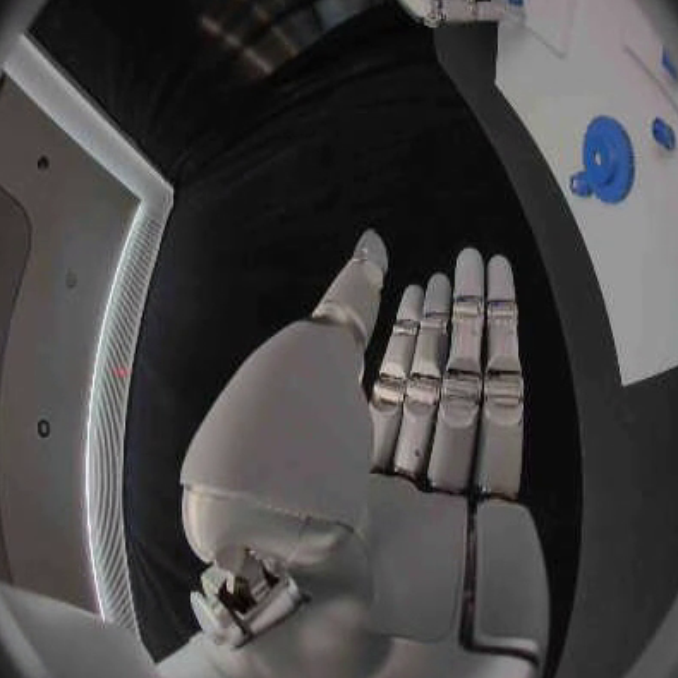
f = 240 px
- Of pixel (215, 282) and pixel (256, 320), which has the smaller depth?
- pixel (256, 320)
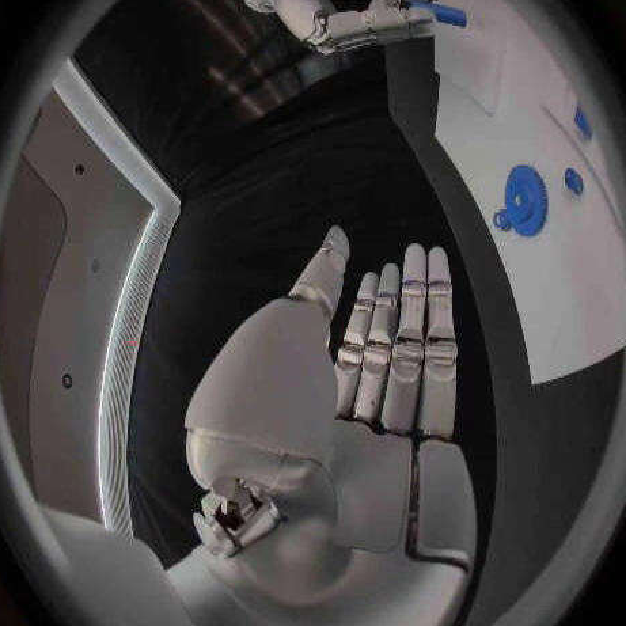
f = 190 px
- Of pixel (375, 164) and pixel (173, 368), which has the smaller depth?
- pixel (375, 164)
